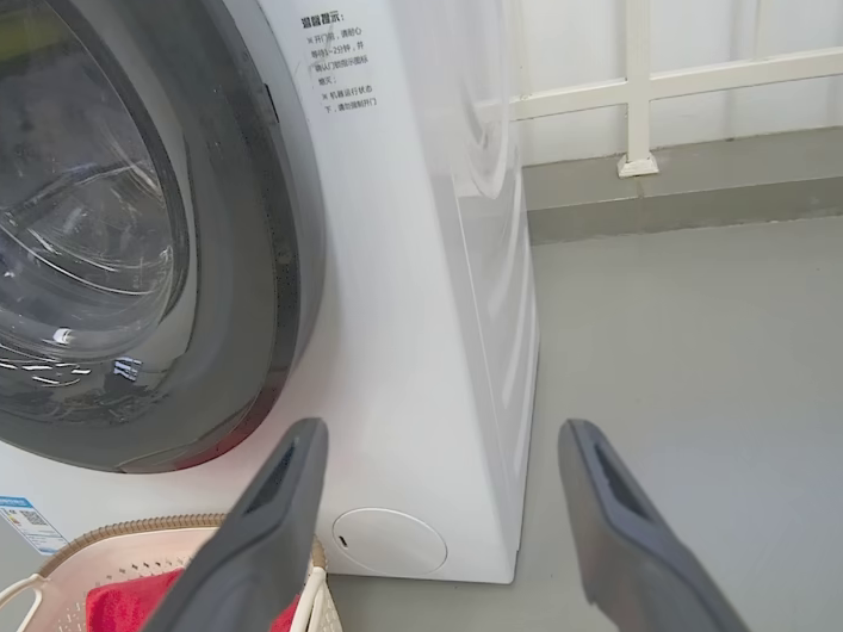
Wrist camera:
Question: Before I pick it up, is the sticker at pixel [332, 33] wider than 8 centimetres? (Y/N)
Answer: N

